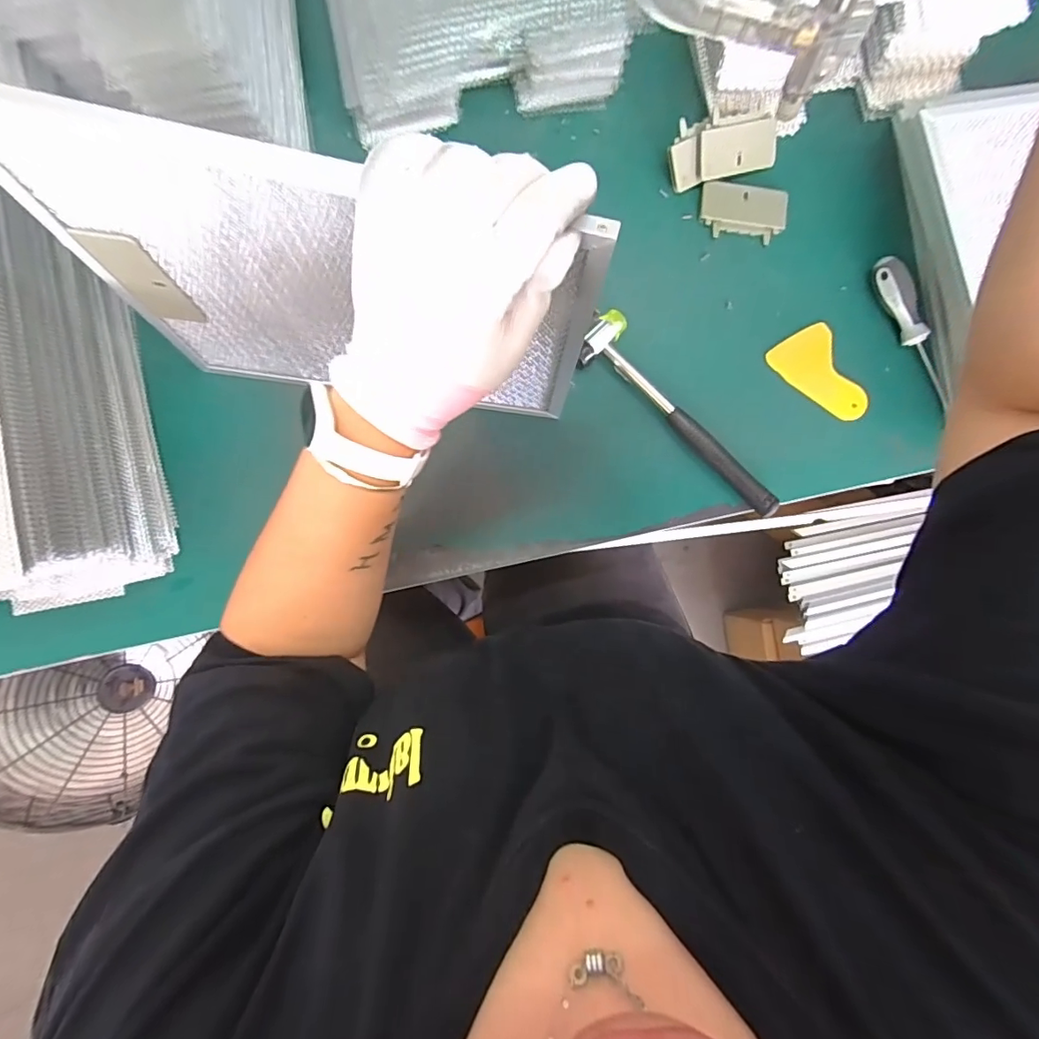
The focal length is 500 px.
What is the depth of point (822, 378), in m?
0.493
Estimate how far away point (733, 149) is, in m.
0.491
